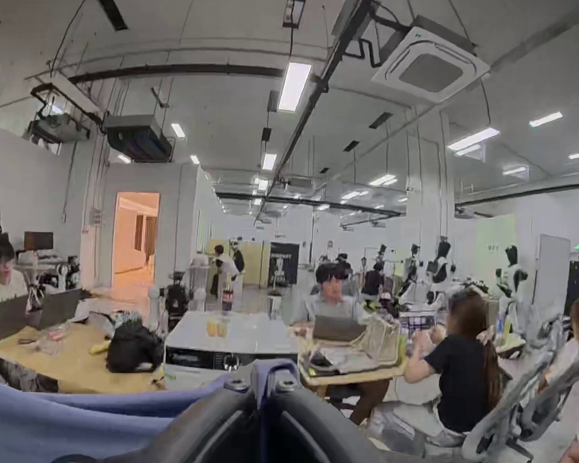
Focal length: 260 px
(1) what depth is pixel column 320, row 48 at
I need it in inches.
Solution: Somewhere near 140.3 inches.
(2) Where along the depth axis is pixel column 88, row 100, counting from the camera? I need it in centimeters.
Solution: It's 308.3 centimeters away.
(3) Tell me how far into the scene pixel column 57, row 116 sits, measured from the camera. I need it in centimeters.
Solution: Pixel column 57, row 116 sits about 344.0 centimeters away.
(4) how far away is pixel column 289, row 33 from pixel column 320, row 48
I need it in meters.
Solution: Estimated: 0.527 meters.
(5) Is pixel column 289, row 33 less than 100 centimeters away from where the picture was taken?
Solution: Nope
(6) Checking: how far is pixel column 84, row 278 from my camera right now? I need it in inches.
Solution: Roughly 178.1 inches from the viewpoint.
